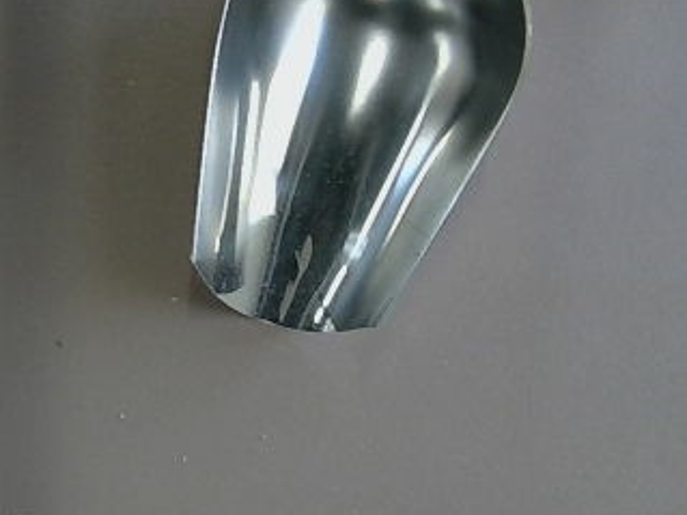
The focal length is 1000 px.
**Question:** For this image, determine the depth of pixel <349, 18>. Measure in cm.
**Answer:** Approximately 33 cm.

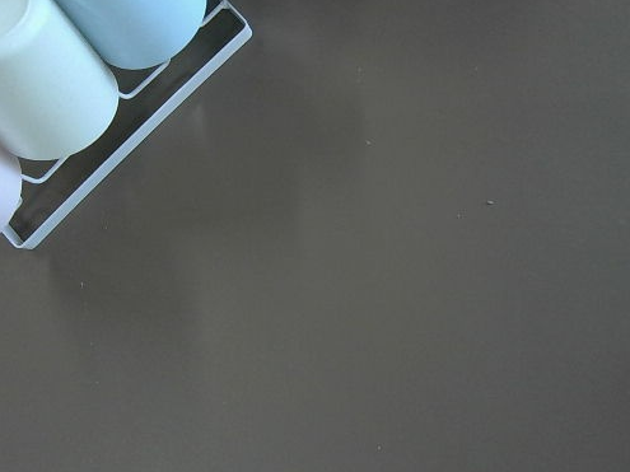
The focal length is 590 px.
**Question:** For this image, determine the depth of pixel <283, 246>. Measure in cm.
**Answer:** Approximately 41 cm.

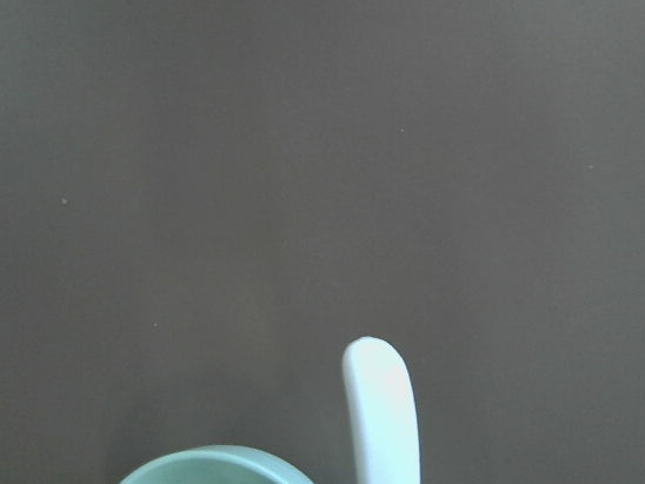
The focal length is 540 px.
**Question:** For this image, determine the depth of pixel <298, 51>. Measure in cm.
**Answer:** Approximately 30 cm.

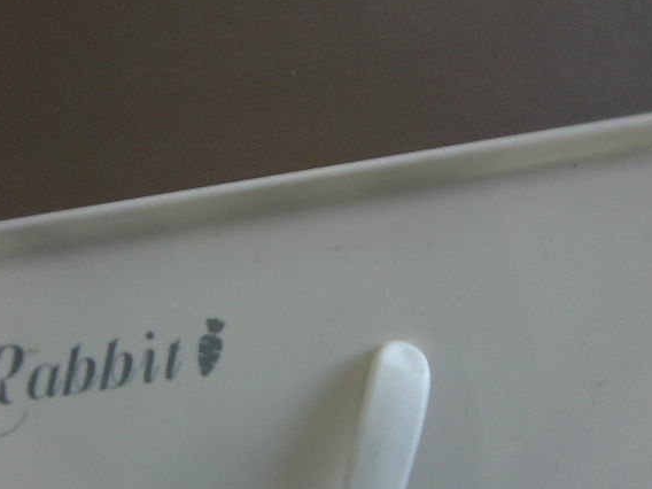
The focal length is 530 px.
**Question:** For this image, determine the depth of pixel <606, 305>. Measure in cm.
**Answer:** Approximately 15 cm.

